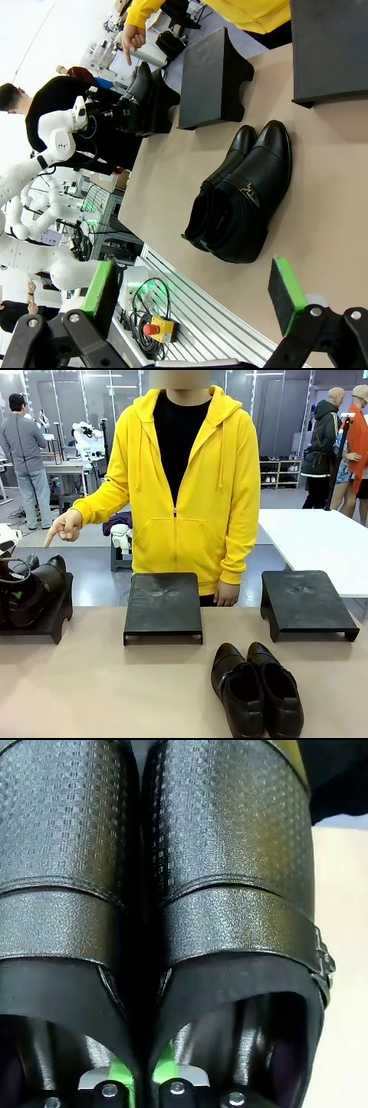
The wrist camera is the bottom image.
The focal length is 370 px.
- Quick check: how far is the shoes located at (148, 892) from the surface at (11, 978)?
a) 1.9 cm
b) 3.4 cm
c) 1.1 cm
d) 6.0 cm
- d
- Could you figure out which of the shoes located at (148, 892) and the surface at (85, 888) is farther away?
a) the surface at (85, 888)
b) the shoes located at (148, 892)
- b
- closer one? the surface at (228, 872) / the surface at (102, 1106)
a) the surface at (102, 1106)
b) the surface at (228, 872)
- a
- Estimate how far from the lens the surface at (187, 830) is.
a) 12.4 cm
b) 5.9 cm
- a
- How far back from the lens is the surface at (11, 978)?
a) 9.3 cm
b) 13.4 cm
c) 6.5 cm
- a
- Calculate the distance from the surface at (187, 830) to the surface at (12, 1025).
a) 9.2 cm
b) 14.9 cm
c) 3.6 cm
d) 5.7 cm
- a
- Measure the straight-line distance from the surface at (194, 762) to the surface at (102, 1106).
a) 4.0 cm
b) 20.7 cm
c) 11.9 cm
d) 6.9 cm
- c
